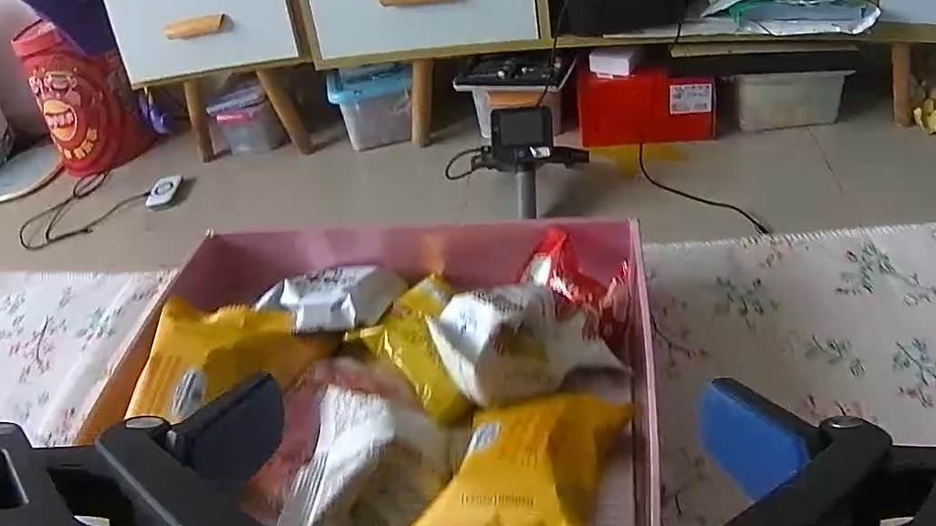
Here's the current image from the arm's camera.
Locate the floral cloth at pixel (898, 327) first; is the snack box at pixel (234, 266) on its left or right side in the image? left
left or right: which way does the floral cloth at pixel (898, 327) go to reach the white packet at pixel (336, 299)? left
